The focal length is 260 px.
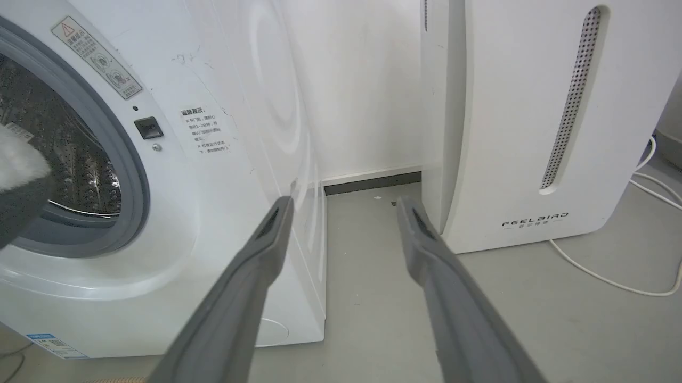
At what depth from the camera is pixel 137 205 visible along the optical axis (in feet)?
1.083

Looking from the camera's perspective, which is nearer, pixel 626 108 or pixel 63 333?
pixel 626 108

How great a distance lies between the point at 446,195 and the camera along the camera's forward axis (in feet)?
1.862

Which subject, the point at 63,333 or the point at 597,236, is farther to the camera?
the point at 597,236

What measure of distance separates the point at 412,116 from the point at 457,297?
0.782 m

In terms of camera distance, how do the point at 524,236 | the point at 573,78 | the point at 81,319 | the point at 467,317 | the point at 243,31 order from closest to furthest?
the point at 467,317 < the point at 243,31 < the point at 573,78 < the point at 81,319 < the point at 524,236

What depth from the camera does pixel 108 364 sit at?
0.555 metres

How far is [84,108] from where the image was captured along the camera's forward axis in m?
0.258

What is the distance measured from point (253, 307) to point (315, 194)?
621 millimetres

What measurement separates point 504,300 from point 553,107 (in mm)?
386

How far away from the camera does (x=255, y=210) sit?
31.6 cm

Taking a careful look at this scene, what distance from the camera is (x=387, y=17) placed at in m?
0.651

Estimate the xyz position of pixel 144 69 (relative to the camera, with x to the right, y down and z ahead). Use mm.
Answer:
(-172, -106, 225)

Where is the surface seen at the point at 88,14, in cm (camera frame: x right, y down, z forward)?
(-20.5, -14.2, 19.9)

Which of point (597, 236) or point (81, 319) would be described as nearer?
point (81, 319)

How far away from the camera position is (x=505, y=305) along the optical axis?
1.731ft

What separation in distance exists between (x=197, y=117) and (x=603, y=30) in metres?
0.535

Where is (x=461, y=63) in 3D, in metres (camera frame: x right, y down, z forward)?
(0.193, -0.201, 0.412)

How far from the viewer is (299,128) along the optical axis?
2.020ft

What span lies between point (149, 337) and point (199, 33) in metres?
0.560

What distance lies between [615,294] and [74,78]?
2.987 ft

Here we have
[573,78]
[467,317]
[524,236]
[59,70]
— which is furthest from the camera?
[524,236]

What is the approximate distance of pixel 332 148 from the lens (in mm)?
856
